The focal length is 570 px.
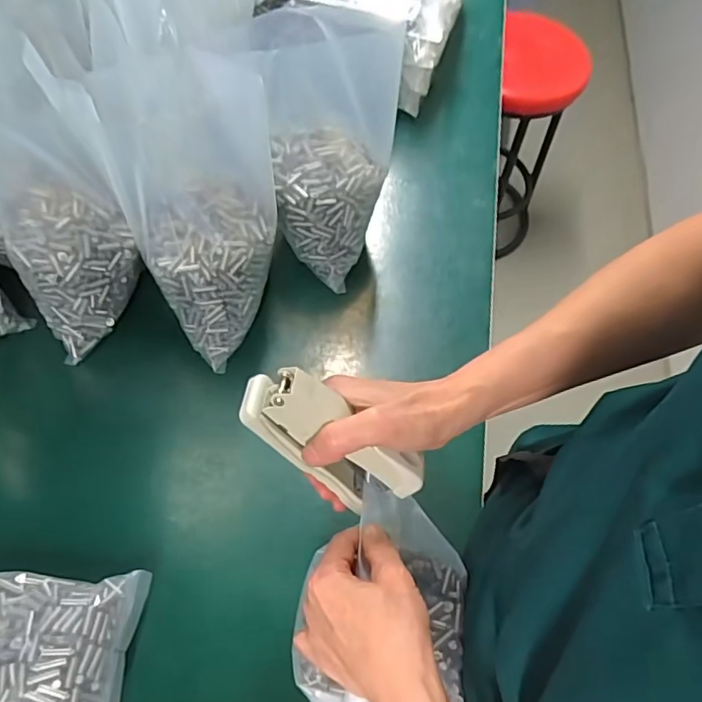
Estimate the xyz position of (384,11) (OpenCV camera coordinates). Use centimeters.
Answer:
(3.7, -39.1, 75.2)

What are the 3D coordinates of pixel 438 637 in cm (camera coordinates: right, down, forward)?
(5.7, 18.7, 34.6)

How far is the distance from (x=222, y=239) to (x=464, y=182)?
0.346 meters

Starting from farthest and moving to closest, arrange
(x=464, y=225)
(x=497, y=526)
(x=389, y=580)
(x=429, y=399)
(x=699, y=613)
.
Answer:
(x=464, y=225)
(x=497, y=526)
(x=429, y=399)
(x=389, y=580)
(x=699, y=613)

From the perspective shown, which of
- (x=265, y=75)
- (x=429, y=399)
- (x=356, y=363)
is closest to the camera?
(x=429, y=399)

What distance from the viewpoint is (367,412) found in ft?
1.041

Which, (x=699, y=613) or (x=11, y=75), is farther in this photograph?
(x=11, y=75)

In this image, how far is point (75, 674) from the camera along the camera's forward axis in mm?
351

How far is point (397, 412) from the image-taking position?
321mm

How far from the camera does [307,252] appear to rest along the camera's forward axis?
0.620 m

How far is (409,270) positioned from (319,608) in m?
0.432

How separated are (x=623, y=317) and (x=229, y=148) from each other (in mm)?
366

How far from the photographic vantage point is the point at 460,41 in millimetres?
890

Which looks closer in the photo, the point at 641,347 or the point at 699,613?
the point at 699,613

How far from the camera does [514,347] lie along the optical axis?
0.346m

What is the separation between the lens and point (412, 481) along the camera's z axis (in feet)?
1.147

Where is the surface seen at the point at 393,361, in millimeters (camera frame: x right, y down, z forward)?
(42, 15, 583)

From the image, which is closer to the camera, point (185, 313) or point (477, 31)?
point (185, 313)

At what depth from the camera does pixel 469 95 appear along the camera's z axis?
833 mm

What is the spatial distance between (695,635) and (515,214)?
1.657 metres

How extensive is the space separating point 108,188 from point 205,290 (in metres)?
0.111

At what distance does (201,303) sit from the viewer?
1.735 feet
